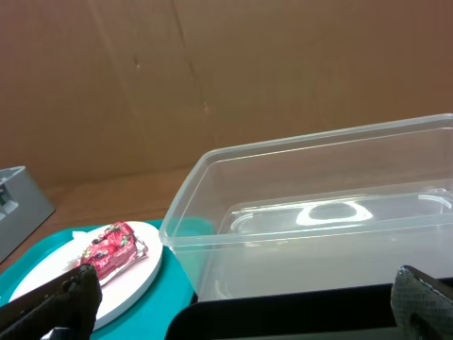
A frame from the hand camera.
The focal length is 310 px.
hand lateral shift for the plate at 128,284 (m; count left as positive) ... +0.14
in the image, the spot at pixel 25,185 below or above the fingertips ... above
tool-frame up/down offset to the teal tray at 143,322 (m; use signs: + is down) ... +0.20
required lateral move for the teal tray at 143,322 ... left
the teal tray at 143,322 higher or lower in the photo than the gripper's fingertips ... lower
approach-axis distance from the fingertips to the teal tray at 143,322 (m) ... 0.15
